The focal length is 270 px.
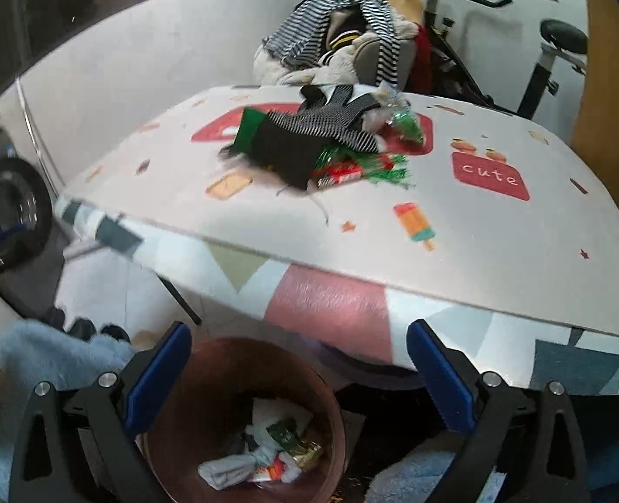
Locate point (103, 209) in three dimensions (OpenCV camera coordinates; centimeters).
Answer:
(-28.2, -5.7, 28.5)

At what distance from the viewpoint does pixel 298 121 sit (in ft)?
0.800

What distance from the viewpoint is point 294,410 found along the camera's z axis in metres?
0.407

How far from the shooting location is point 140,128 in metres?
0.510

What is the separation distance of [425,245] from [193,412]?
41.0 centimetres

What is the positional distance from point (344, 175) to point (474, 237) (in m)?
0.129

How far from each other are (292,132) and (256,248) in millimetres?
117

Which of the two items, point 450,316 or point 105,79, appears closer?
point 450,316

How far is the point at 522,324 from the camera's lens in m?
0.130

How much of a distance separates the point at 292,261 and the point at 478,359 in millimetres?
141

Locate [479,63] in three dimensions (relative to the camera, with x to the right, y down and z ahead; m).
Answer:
(0.847, -0.919, 0.872)

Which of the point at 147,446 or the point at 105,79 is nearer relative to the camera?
the point at 147,446

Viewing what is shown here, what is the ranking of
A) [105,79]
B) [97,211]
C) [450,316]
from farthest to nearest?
1. [105,79]
2. [97,211]
3. [450,316]

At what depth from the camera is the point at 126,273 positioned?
0.885 m

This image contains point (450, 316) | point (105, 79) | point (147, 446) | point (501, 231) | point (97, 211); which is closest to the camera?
point (450, 316)

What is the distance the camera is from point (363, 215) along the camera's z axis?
21.4cm

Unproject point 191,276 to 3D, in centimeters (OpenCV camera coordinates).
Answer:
(-9.4, 2.0, 19.8)

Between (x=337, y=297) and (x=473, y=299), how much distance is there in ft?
0.298

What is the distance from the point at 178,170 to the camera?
31.5 centimetres

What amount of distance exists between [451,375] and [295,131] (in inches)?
9.12

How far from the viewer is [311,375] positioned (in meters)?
0.280

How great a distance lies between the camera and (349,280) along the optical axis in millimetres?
174

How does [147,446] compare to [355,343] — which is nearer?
[355,343]
